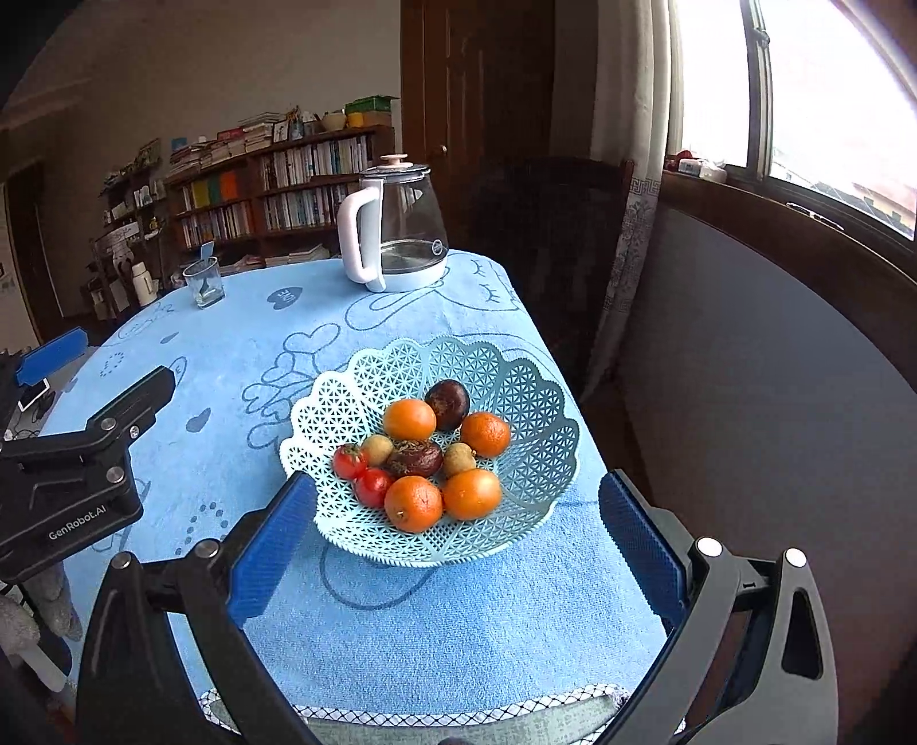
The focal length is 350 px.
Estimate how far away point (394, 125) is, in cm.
150.9
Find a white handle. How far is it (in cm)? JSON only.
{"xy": [358, 273], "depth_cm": 45.6}
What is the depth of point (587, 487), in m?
0.249
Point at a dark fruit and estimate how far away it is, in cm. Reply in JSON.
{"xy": [412, 456], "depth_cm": 24.4}
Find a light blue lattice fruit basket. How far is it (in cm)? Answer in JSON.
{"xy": [345, 404], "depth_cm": 29.3}
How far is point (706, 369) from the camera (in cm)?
66.3
